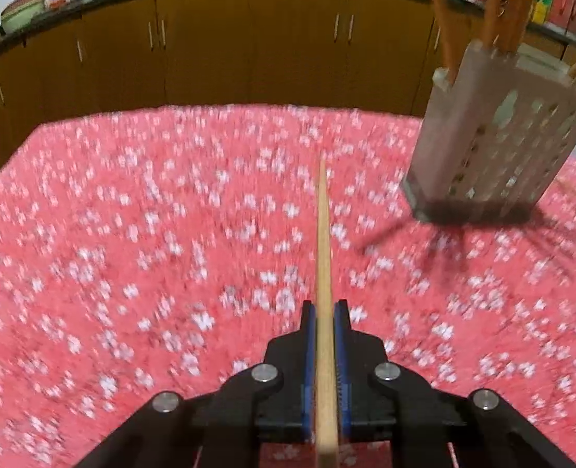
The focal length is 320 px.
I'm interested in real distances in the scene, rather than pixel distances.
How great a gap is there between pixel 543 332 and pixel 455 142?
0.151 metres

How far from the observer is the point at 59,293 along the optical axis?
185 millimetres

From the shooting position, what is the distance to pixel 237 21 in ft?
3.433

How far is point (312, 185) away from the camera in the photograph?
0.260 meters

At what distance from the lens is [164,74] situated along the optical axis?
47.10 inches

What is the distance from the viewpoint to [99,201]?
0.246m

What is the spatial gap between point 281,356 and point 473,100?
172mm

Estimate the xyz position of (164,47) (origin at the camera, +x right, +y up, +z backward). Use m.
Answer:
(-0.538, 0.767, -1.099)

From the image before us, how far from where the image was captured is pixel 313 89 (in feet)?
4.224

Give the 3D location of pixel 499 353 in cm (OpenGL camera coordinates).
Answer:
(13.2, -7.7, -16.1)

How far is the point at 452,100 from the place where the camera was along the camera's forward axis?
0.554ft

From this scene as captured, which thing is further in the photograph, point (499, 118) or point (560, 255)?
point (560, 255)

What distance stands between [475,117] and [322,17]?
116.6 cm

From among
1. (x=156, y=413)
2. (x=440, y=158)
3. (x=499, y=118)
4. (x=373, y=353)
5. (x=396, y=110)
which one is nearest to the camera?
(x=156, y=413)

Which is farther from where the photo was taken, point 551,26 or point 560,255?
point 551,26

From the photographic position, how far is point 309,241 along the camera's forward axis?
222 mm

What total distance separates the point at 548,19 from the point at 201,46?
1862mm
